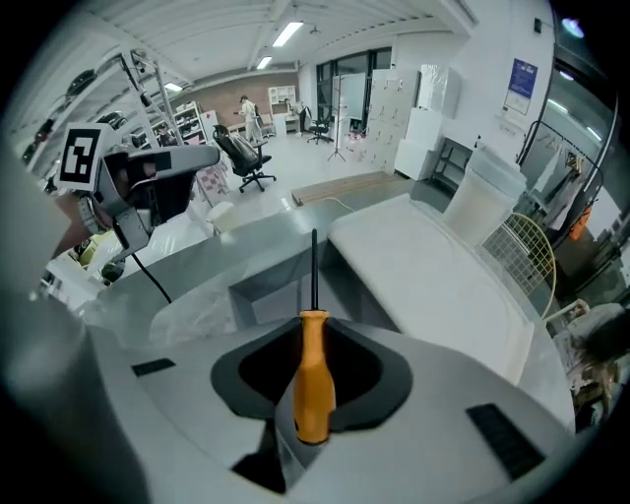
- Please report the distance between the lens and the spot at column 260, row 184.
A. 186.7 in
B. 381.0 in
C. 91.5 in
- C
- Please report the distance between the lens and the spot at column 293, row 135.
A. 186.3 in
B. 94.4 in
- A
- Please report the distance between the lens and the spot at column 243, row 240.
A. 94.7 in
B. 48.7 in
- B
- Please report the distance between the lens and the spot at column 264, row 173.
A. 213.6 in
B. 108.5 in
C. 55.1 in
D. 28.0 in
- B
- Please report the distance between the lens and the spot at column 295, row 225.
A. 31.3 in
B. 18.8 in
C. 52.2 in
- C
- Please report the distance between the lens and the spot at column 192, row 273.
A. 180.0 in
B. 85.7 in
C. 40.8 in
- C
